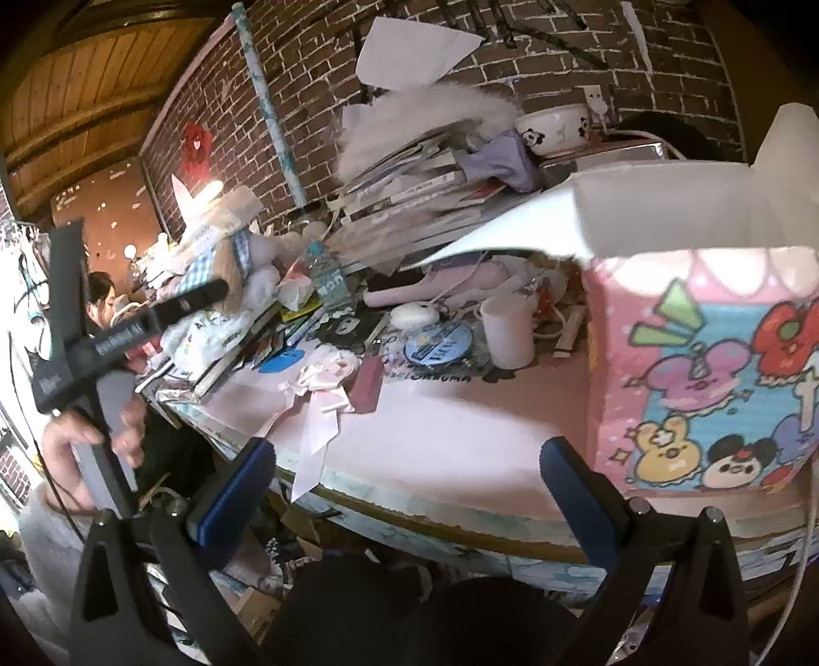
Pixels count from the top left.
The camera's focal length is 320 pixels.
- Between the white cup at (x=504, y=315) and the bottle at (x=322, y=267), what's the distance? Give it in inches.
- 12.1 in
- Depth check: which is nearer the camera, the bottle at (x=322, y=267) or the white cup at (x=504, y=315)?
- The white cup
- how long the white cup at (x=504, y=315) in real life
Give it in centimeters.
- 6.1 cm
